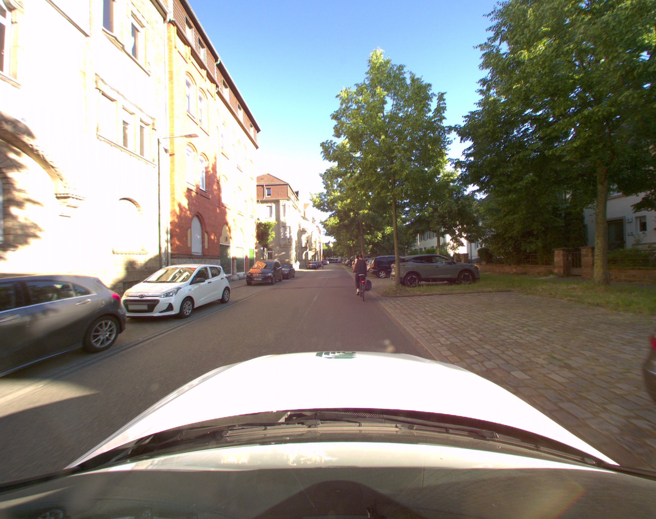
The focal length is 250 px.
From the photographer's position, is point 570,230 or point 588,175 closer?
point 588,175

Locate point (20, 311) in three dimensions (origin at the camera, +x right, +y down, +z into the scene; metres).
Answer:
(-4.22, 0.72, 3.33)

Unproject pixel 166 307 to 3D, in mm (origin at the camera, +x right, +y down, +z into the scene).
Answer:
(-4370, 1279, 6464)

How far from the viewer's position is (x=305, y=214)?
203ft

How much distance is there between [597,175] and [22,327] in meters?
14.3

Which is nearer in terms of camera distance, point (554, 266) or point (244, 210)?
point (554, 266)

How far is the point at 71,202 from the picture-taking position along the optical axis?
7.17 m

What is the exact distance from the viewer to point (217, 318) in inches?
267

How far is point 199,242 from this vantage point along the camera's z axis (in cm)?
1430

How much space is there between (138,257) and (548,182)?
15.9m

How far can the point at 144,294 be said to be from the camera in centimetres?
644

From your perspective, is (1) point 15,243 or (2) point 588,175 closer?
(1) point 15,243

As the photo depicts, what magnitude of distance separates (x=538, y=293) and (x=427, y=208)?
12356mm

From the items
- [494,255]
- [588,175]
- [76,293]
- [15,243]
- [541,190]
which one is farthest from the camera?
[494,255]

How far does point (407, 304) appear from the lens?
7.73 metres

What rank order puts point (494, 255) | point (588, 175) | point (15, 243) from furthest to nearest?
point (494, 255) > point (588, 175) > point (15, 243)

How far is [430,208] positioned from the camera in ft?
62.1

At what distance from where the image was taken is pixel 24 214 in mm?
6341

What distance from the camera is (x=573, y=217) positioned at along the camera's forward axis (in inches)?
534

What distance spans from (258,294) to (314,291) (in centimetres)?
267

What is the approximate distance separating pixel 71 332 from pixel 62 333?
0.54ft

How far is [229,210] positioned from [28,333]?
53.4 feet

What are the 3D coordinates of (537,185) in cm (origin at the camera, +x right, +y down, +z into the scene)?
(819, -287, 979)
